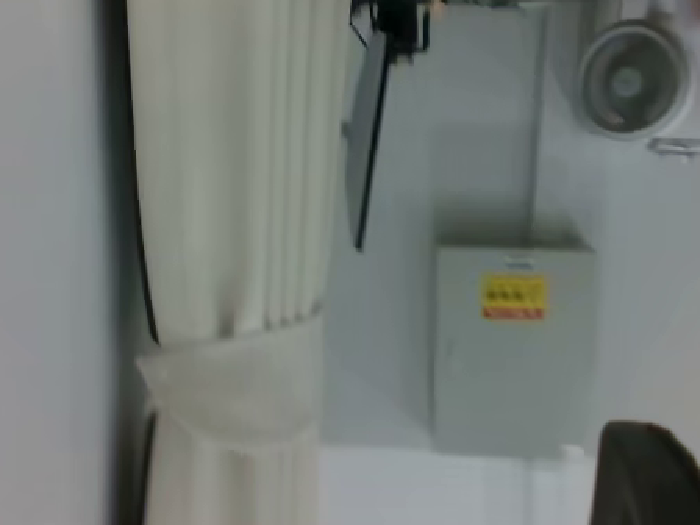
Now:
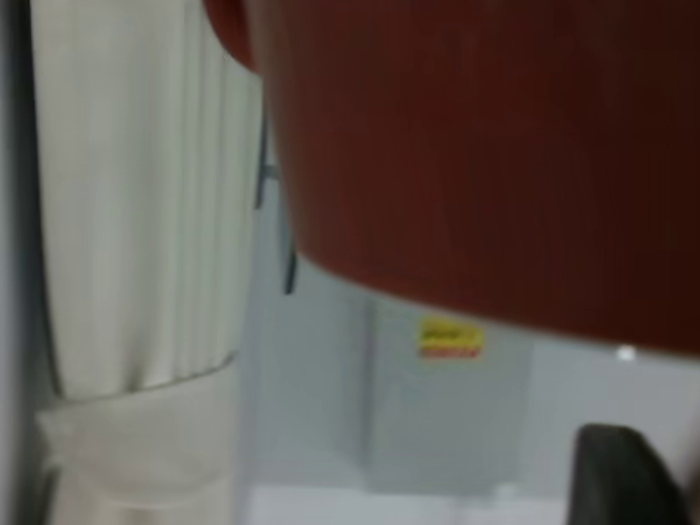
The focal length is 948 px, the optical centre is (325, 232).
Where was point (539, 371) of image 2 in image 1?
[606, 332]
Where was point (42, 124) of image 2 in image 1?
[137, 73]
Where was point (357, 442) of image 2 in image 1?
[421, 404]
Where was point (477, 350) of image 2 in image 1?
[542, 311]
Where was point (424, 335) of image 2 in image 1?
[488, 296]
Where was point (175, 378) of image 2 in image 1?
[267, 325]
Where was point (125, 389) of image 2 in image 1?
[219, 334]
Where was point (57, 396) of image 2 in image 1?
[152, 341]
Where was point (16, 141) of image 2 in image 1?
[110, 91]
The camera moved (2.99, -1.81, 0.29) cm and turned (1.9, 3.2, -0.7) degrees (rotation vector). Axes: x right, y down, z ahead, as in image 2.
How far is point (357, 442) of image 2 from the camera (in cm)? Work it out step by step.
Match in image 1: (421, 404)
Lens distortion: small
With the camera's turn undone = (421, 404) rotated by (-1.9, -3.2, 0.7) degrees = (366, 437)
Shift in x = 366 - 357 = 9 px, too small to triangulate
Depth ≈ 336.6 cm
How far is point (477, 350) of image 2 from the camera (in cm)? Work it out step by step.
Match in image 1: (542, 311)
Lens distortion: small
With the camera's turn undone = (542, 311) rotated by (-1.9, -3.2, 0.7) degrees = (486, 344)
Shift in x = 486 - 477 = 9 px, too small to triangulate
Depth ≈ 330.9 cm
